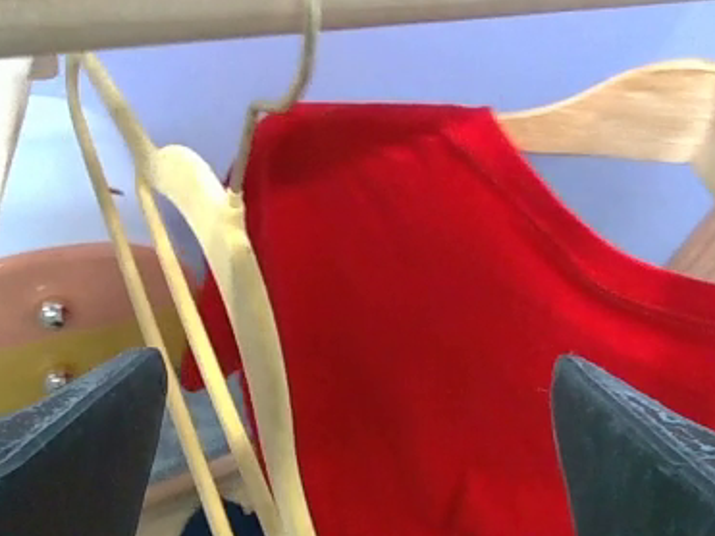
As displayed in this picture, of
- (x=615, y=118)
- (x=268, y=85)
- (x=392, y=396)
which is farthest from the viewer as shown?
(x=268, y=85)

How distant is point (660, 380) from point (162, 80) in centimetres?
44.5

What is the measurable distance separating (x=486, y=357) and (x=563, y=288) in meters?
0.074

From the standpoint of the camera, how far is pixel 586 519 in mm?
126

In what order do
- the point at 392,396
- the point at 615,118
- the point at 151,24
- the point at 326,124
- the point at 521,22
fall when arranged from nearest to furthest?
the point at 151,24
the point at 615,118
the point at 326,124
the point at 392,396
the point at 521,22

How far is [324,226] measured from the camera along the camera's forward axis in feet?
1.460

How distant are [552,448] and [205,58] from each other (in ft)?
1.336

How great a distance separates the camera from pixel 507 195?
37.0 centimetres

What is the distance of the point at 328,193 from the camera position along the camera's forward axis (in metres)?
0.434

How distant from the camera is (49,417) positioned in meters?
0.103

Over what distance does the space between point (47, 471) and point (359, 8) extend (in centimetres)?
10.6

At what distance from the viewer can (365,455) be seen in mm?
533

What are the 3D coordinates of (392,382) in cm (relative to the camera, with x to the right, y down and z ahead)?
(2.3, 7.3, 48.2)

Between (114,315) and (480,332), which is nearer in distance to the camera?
(480,332)

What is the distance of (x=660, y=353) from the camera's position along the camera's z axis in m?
0.365

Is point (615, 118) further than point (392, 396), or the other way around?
point (392, 396)

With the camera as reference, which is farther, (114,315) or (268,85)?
(268,85)

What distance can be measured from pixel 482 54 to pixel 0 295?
50.9cm

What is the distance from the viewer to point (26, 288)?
475 millimetres

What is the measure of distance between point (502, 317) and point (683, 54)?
58.5cm

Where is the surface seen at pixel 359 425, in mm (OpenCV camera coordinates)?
(2, 108, 517)

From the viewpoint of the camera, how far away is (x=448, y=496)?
1.722 ft

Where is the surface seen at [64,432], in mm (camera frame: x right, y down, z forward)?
(-39, 22, 100)
